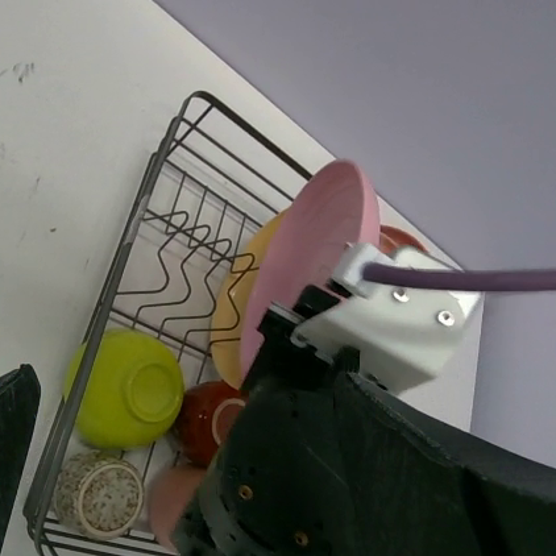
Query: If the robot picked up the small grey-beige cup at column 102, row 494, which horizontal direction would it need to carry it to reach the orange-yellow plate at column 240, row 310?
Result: Right.
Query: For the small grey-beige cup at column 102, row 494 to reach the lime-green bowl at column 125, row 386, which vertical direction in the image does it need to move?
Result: Up.
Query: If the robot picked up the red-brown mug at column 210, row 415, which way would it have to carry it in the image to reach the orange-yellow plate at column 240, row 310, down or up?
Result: Up.
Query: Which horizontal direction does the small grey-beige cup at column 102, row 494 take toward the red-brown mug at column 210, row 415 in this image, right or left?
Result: Right.
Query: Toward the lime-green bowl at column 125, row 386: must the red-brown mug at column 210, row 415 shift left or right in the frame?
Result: Left.
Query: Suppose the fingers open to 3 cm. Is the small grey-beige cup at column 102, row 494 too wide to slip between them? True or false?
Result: True.
